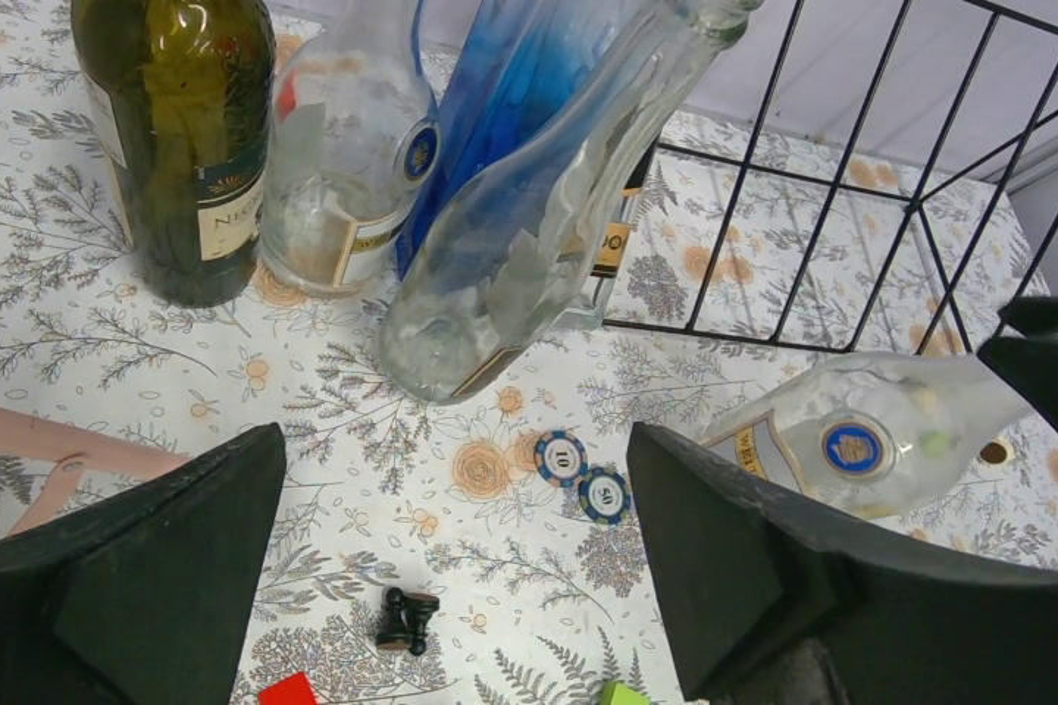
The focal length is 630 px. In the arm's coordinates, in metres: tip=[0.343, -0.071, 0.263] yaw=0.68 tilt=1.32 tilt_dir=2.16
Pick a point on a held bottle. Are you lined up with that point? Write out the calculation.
Held bottle: at (869, 442)
Spot straight below the gripper: (319, 563)
Gap right in the image ≈ 0.238 m
Gap up in the image ≈ 0.047 m
Image right, in the arm's axes = (cos(yaw), sin(yaw)) = (cos(0.68), sin(0.68)) = (0.778, 0.629)
Image up, in the arm's axes = (-sin(yaw), cos(yaw)) = (-0.629, 0.778)
Move = gap right · image right + gap up · image up = 0.238 · (0.778, 0.629) + 0.047 · (-0.629, 0.778) = (0.156, 0.186) m
New position = tip + move = (0.343, -0.071) + (0.156, 0.186) = (0.499, 0.115) m
Distance to move = √(0.156² + 0.186²) = 0.243 m
Lined up (within 0.02 m)? 0.243 ≥ 0.02, so no
